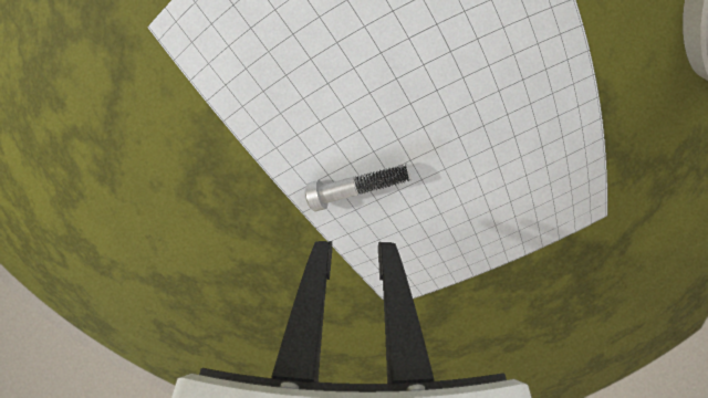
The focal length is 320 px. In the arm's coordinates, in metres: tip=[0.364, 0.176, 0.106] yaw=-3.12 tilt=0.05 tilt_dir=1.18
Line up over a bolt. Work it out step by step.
Bolt: pixel (353, 186)
Spot straight below the gripper: (358, 165)
Error right in the image ~ -0.002 m
Error up in the image ~ -0.006 m
Image right, in the arm's axes = (cos(yaw), sin(yaw)) = (cos(-3.12), sin(-3.12)) = (-1.000, -0.022)
Image up, in the arm's axes = (-sin(yaw), cos(yaw)) = (0.022, -1.000)
Move = error right * image right + error up * image up = -0.002 * (-1.000, -0.022) + (-0.006) * (0.022, -1.000) = (0.002, 0.006) m
New position = tip + move = (0.364, 0.176) + (0.002, 0.006) = (0.366, 0.182) m
Distance to move = sqrt(0.002**2 + 0.006**2) = 0.006 m
Lined up before the move (within 0.02 m)? 0.006 < 0.02, so yes
